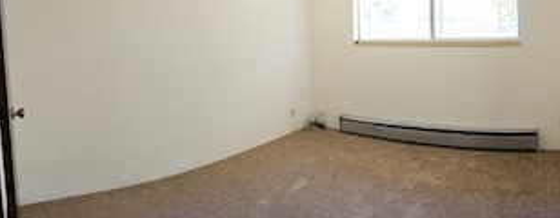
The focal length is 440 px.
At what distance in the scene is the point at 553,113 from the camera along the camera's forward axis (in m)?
3.48

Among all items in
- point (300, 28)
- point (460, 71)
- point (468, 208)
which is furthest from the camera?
point (300, 28)

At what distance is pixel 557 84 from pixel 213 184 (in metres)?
2.83

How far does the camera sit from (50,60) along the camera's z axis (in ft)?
9.62

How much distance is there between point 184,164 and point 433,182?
1914mm

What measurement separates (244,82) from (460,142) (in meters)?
1.99

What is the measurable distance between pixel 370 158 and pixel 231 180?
1150mm

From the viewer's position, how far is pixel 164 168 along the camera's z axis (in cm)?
351

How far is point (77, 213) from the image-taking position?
2.86 meters

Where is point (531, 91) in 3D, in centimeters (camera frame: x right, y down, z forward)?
(211, -14, 353)

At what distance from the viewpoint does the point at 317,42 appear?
471 cm

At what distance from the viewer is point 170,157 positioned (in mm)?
3539

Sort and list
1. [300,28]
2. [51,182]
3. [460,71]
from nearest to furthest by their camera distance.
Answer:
1. [51,182]
2. [460,71]
3. [300,28]

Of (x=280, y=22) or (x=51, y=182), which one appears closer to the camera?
(x=51, y=182)

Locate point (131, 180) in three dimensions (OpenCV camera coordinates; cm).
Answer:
(-106, 51, 335)

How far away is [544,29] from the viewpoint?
11.1ft

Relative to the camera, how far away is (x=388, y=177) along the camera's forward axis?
10.5ft

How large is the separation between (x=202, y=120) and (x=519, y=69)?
105 inches

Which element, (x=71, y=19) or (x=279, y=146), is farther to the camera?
(x=279, y=146)

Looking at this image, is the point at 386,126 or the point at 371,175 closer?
the point at 371,175

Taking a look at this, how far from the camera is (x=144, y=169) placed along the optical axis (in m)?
3.41

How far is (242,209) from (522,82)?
2.53 metres

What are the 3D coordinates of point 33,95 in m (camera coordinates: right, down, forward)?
(-1.53, -0.09, 2.91)
